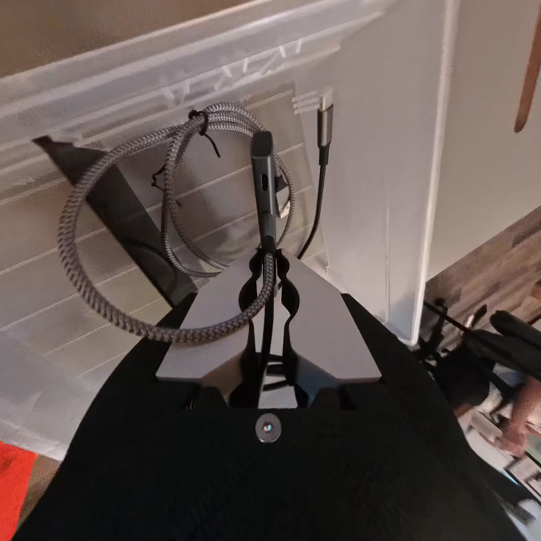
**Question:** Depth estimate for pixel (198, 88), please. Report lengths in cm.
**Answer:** 9.1

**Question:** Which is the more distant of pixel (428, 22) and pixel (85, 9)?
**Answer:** pixel (85, 9)

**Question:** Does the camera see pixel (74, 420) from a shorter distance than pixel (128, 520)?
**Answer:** No.

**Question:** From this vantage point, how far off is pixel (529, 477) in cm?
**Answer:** 147.1

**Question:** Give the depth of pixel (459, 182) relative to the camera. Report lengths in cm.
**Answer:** 26.9

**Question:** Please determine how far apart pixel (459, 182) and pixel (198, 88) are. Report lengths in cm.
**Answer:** 31.1

